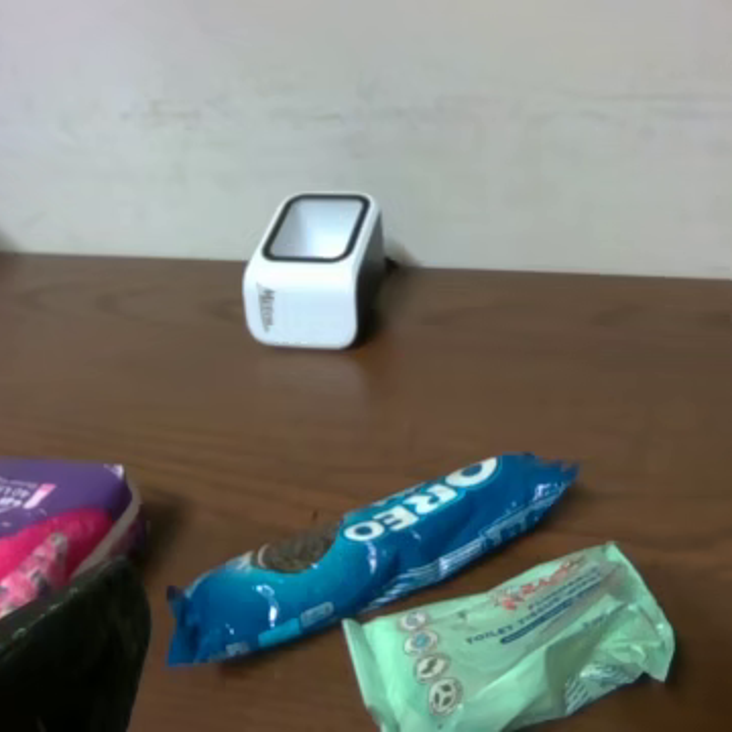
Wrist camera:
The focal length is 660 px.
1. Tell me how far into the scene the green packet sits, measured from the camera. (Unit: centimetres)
roughly 24 centimeters
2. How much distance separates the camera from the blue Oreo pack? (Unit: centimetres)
roughly 29 centimeters
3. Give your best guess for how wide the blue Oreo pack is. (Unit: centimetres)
roughly 4 centimeters
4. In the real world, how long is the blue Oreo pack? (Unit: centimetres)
roughly 19 centimeters
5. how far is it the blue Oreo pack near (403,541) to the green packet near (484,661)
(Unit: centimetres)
roughly 7 centimeters
